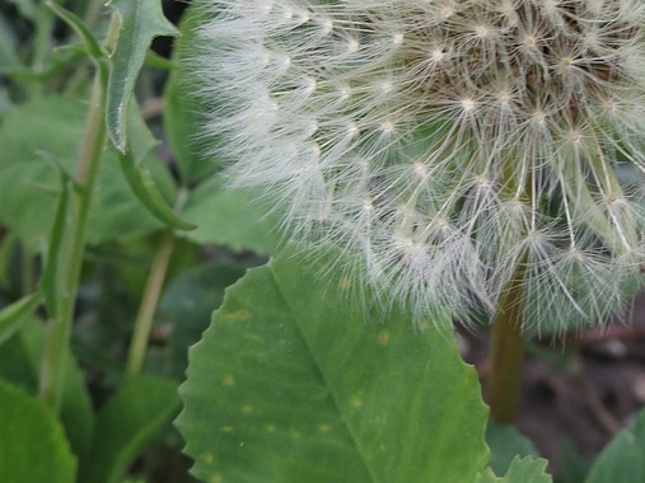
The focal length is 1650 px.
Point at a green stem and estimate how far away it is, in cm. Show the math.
Position in the image: (506, 355)
Edges: (501, 421), (513, 276)
Apparent size = √((513 − 501)² + (421 − 276)²) = 145 px
Actual size ≈ 1.3 cm
Distance = focal length × actual size / apparent size = 1650 × 1.3 / 145 = 14.8 cm
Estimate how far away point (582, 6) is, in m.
0.13
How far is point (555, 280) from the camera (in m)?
0.13
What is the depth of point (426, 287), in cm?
12.7
